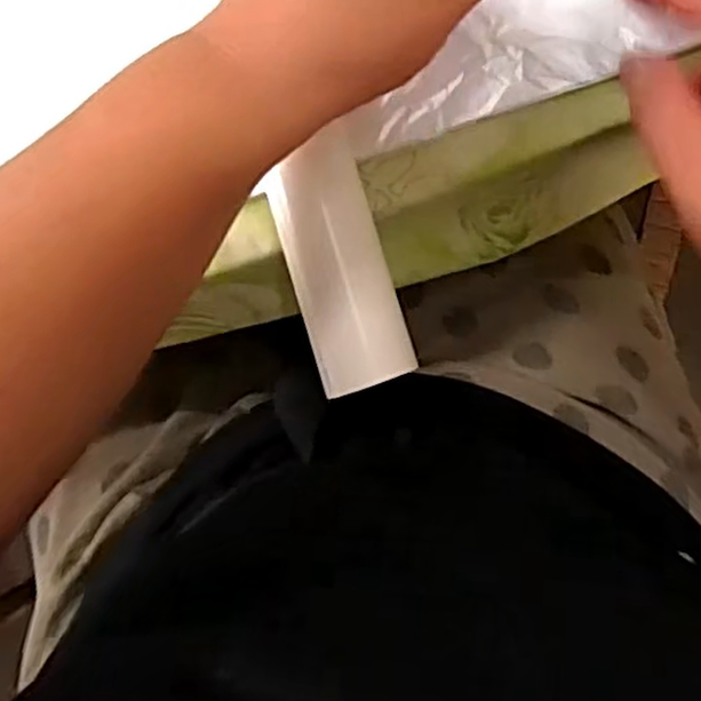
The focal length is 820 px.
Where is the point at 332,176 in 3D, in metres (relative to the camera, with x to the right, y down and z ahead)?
(-0.007, -0.074, 0.337)

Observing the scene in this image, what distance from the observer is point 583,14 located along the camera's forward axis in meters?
0.344

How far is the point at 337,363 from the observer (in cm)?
33.6

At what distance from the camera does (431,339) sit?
19.19 inches

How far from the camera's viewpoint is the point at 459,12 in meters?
0.256

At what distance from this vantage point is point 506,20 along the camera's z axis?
0.350m

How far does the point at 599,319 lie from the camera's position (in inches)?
17.61

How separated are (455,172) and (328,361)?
0.103 metres

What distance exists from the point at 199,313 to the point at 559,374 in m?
0.188

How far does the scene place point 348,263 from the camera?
0.338 m

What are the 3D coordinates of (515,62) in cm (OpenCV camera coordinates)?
(7.5, -13.1, 34.9)

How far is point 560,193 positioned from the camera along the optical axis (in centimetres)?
42.6

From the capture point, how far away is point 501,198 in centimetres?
40.5

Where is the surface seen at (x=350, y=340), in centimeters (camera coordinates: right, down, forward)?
(0.1, -0.6, 33.5)
